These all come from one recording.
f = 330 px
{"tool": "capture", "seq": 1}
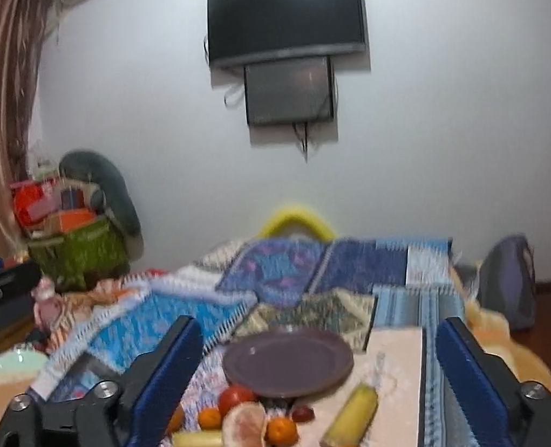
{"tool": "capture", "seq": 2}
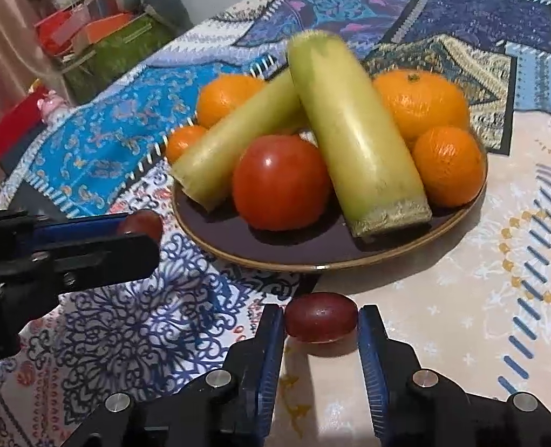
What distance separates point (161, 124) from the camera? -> 0.31 m.
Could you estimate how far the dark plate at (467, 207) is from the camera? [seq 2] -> 0.13 m.
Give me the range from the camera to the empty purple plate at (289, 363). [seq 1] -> 0.47 m.
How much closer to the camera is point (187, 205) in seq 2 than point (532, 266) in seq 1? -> 1.03 m.
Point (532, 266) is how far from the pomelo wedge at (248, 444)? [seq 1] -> 1.55 m.
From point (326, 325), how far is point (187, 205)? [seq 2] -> 0.11 m.
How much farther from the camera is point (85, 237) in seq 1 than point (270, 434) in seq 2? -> 1.39 m.
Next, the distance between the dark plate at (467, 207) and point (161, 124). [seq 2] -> 0.29 m.
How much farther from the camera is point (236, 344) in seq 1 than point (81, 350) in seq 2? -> 0.35 m.
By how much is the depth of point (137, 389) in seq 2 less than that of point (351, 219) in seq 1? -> 1.41 m.
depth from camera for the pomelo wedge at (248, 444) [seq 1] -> 0.29 m.
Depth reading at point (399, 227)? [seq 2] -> 0.12 m.
